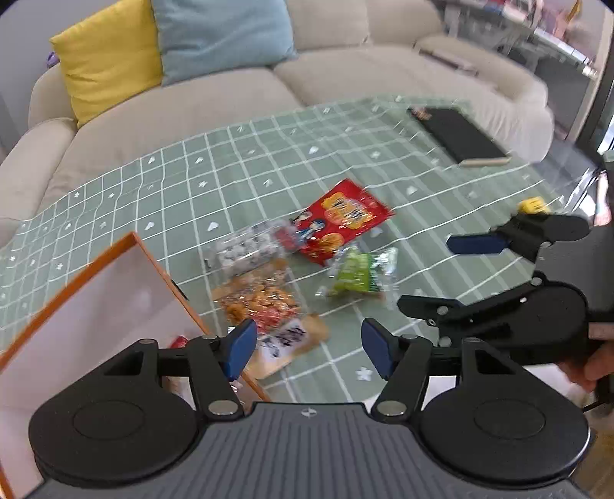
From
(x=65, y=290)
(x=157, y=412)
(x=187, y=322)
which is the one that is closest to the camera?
(x=157, y=412)

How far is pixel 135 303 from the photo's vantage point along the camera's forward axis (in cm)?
25.8

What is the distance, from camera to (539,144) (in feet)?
2.584

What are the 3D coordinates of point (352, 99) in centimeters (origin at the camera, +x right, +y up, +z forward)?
(10.1, 36.0, 58.2)

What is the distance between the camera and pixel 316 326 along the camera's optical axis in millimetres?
270

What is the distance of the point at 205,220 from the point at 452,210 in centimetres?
34.7

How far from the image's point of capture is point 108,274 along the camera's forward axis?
215 mm

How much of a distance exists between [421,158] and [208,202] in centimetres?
35.2

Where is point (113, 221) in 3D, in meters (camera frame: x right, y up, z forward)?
(-0.317, 0.057, 0.388)

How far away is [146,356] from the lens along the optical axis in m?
0.078

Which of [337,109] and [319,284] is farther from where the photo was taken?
[337,109]

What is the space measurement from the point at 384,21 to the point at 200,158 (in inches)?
42.59

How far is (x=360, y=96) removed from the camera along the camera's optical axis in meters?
0.587

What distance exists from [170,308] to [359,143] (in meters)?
0.394

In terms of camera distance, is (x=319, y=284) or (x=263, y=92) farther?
(x=263, y=92)

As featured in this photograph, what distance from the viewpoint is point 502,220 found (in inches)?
14.07

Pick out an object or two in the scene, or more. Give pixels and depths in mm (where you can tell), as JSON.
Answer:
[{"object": "green packet", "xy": [356, 272], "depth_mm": 268}, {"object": "orange box", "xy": [153, 268]}, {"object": "black notebook", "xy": [460, 134], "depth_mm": 474}, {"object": "orange snack bag", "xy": [265, 303], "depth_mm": 273}, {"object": "small yellow box", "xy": [531, 205], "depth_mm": 353}, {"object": "red packet", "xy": [341, 218], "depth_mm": 326}]

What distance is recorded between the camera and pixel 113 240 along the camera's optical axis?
36.4cm
